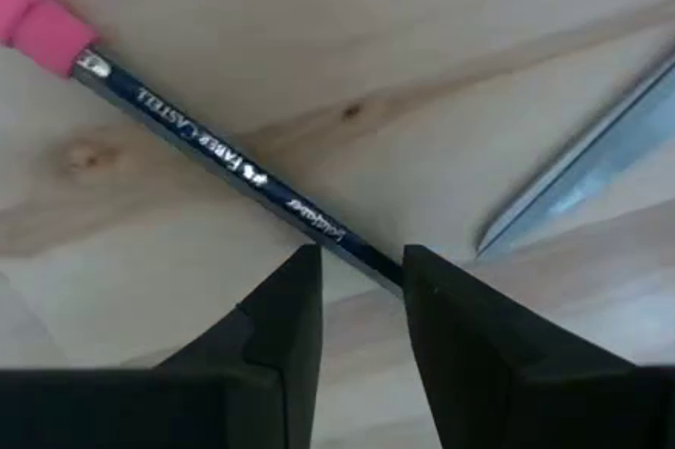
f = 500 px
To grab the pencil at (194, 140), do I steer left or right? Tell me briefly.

For alignment with the pencil at (194, 140), the direction of travel is left.

